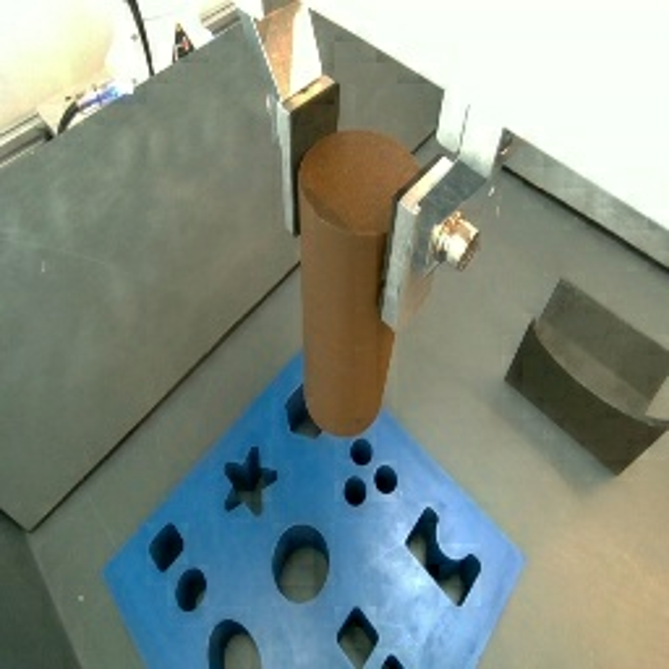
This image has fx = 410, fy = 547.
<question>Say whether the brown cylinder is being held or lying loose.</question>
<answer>The brown cylinder is being held between the gripper's two jaws.</answer>
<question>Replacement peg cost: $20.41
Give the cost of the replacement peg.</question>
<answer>The replacement peg costs $20.41.</answer>
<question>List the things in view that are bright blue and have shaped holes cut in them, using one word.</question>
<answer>Board</answer>
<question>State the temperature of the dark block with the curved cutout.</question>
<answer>Can't tell from the photo.</answer>
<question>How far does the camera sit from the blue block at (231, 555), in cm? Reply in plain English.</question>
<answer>The depth is 31.0 centimetres.</answer>
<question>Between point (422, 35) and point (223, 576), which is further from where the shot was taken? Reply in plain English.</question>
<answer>Point (422, 35) is the farther one.</answer>
